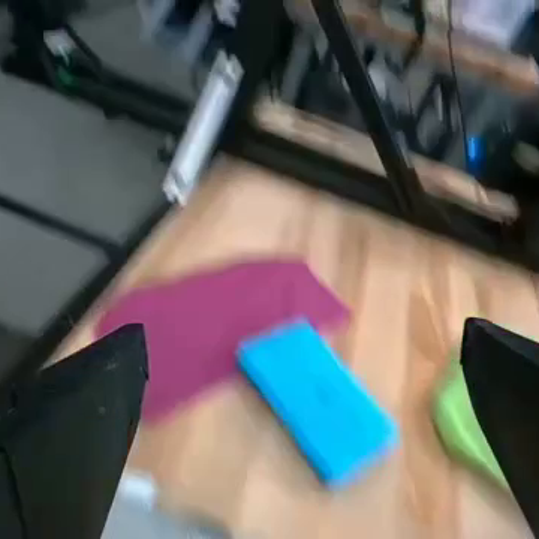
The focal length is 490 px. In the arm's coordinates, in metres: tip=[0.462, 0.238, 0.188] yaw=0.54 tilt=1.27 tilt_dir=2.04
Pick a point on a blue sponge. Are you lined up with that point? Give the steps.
Blue sponge: pixel (342, 428)
Where the gripper would land if lowered vertically: below the image
Error right in the image ≈ 0.074 m
Error up in the image ≈ 0.104 m
Image right, in the arm's axes = (cos(yaw), sin(yaw)) = (cos(0.54), sin(0.54)) = (0.858, 0.514)
Image up, in the arm's axes = (-sin(yaw), cos(yaw)) = (-0.514, 0.858)
Move = error right * image right + error up * image up = 0.074 * (0.858, 0.514) + 0.104 * (-0.514, 0.858) = (0.010, 0.127) m
Target = tip + move = (0.462, 0.238) + (0.010, 0.127) = (0.472, 0.365) m
Distance to move = sqrt(0.010^2 + 0.127^2) = 0.127 m
Lined up (within 0.02 m)? 0.127 >= 0.02, so no
